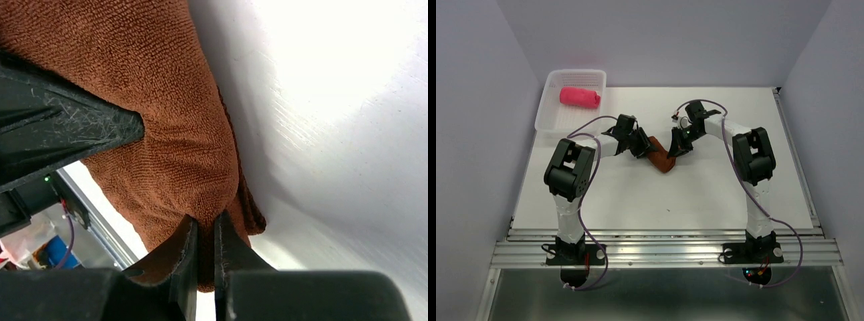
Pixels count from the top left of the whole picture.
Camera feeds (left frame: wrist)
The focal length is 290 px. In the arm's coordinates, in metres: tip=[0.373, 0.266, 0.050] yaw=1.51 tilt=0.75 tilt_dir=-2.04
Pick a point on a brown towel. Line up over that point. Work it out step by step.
Brown towel: at (166, 110)
Where the gripper would land: (236, 195)
Gap right in the picture ≈ -0.010 m
Gap up in the picture ≈ 0.056 m
Picture right, in the arm's axes = (cos(yaw), sin(yaw)) = (cos(1.51), sin(1.51)) = (0.061, 0.998)
Picture up, in the arm's axes = (-sin(yaw), cos(yaw)) = (-0.998, 0.061)
Move = gap right × picture right + gap up × picture up = -0.010 × (0.061, 0.998) + 0.056 × (-0.998, 0.061) = (-0.056, -0.007) m
Target = tip + move = (0.373, 0.266) + (-0.056, -0.007) = (0.317, 0.259) m
Length of the move = √((-0.056)² + (-0.007)²) = 0.056 m
Lined up before the move (within 0.02 m)? 0.056 ≥ 0.02, so no
